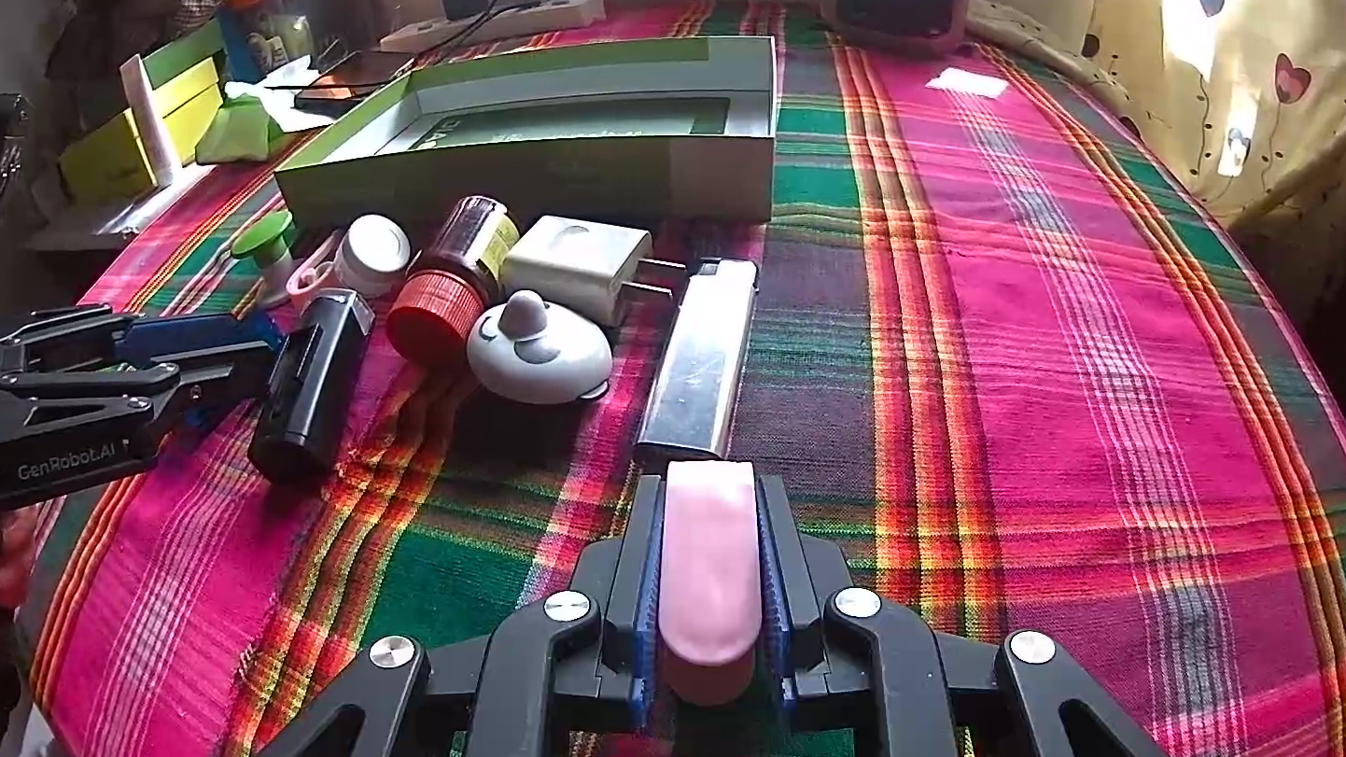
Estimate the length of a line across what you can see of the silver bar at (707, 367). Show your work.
Real span ~ 2.2 cm
Edges: (663, 358), (741, 375)
Apparent span = sqrt((741 - 663)**2 + (375 - 358)**2) = 80 px
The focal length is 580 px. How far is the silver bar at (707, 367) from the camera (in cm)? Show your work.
Depth = focal length * real span / apparent span = 580 * 2.2 / 80 = 15.9 cm
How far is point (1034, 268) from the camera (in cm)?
19.3
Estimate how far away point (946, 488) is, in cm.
13.2
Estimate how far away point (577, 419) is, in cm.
15.3
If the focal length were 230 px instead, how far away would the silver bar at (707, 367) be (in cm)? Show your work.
Depth = focal length * real span / apparent span = 230 * 2.2 / 80 = 6.3 cm
